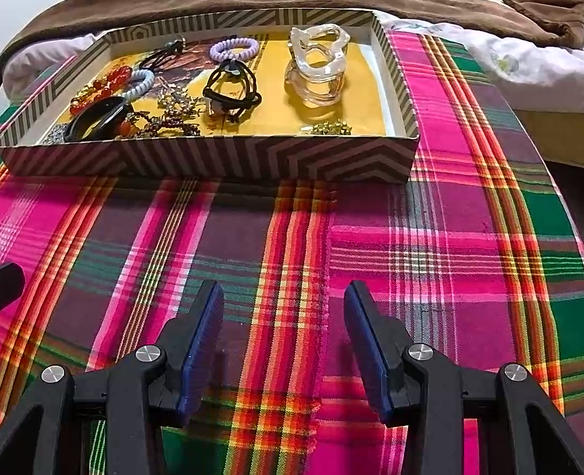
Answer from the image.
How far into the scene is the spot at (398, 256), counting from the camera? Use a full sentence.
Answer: In camera coordinates, the spot at (398, 256) has a depth of 6.3 in.
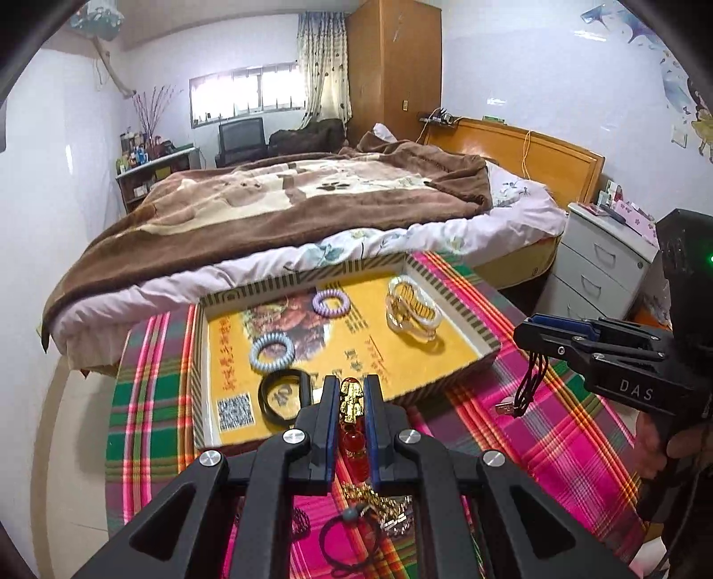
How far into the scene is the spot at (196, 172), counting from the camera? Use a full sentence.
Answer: In camera coordinates, the spot at (196, 172) has a depth of 53.7 in.
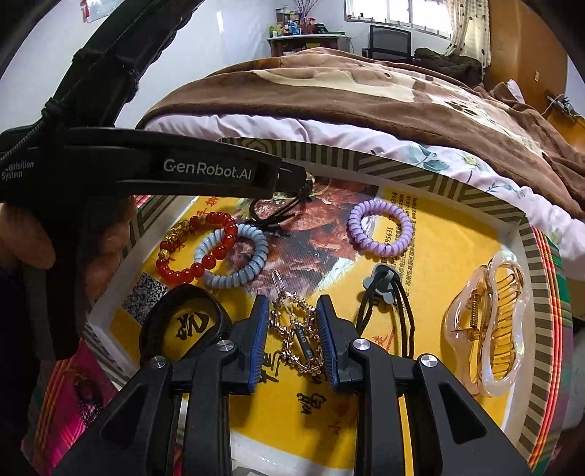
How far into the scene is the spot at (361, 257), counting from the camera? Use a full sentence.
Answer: In camera coordinates, the spot at (361, 257) has a depth of 5.8 in.
